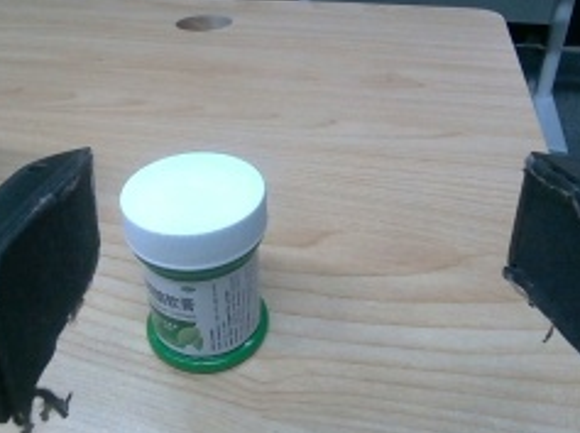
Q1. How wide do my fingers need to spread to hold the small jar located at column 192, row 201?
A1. 3.2 centimetres

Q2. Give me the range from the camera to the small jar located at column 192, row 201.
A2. 14.4 centimetres

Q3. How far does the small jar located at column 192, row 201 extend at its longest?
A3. 6.5 centimetres

